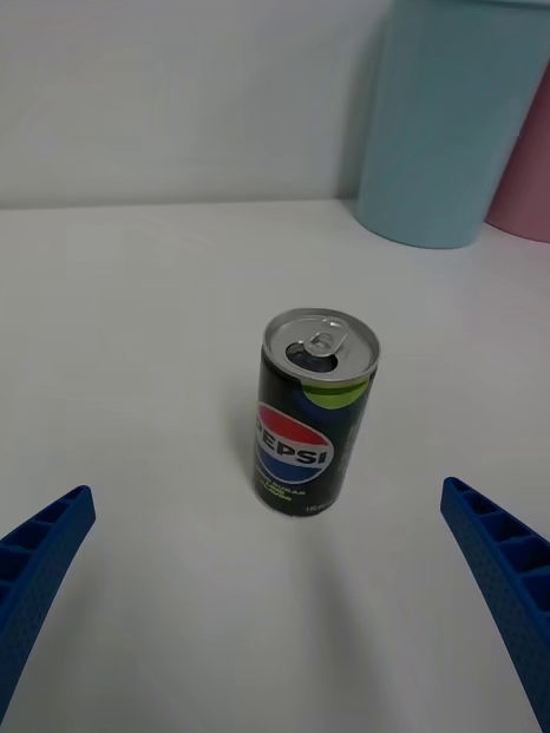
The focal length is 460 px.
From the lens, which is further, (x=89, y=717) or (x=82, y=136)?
(x=82, y=136)

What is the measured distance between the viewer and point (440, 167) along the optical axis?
459 mm

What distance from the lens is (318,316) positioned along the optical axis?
0.220 m

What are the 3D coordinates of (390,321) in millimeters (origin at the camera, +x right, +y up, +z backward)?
(98, 38, -396)

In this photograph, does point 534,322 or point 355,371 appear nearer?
point 355,371

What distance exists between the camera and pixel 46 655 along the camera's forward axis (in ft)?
0.625

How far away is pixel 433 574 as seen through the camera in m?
0.229

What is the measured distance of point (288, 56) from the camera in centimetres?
49.4

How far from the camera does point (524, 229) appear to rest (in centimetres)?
55.3

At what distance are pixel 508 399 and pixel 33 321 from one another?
362 millimetres

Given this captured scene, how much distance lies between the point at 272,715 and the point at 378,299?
12.92 inches

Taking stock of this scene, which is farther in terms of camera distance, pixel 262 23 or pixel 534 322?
pixel 262 23

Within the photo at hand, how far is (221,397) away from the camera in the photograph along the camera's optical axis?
0.312 metres

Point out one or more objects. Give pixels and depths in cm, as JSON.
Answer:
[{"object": "aluminum can", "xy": [313, 416], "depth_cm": 19.9}]

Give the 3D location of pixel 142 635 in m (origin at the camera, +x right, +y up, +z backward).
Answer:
(-0.057, -0.116, -0.199)

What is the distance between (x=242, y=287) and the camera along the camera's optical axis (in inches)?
16.73

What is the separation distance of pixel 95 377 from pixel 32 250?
21.6 centimetres

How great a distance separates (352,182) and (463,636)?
53.5 centimetres
